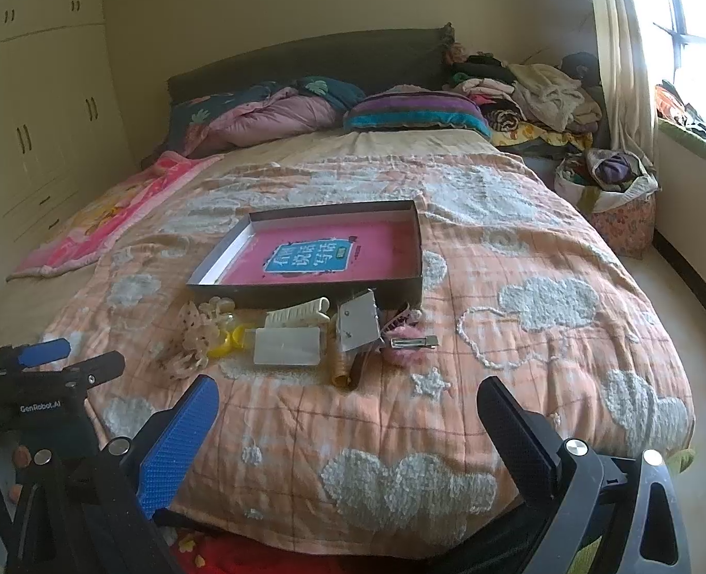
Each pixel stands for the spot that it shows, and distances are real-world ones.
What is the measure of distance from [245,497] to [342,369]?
0.16 m

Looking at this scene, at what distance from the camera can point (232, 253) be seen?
49.7cm

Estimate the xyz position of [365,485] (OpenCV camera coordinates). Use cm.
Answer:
(1.1, 16.5, 22.9)

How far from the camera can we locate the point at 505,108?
4.492 feet

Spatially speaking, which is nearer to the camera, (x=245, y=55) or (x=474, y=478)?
(x=474, y=478)

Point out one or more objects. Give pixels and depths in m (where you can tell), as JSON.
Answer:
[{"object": "grey card", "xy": [359, 322], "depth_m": 0.307}, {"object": "clear packet", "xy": [287, 348]}, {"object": "yellow clip", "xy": [227, 342], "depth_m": 0.335}, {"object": "shallow dark box", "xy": [310, 296], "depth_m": 0.357}, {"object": "sheer spotted bow", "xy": [194, 337], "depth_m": 0.304}]

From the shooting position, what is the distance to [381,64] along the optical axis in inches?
68.39

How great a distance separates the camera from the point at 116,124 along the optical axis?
80.08 inches

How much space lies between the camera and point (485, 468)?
21.5 cm

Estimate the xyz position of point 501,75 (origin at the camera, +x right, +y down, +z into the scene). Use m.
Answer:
(0.878, -1.250, 1.417)

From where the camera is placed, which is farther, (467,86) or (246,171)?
(467,86)

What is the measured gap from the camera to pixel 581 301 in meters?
0.33

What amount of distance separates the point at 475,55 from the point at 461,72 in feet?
1.03

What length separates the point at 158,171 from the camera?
1.20 m

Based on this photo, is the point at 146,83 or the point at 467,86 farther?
the point at 146,83

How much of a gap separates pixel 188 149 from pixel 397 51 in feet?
4.84

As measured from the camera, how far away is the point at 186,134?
1281 millimetres

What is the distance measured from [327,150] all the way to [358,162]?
254mm
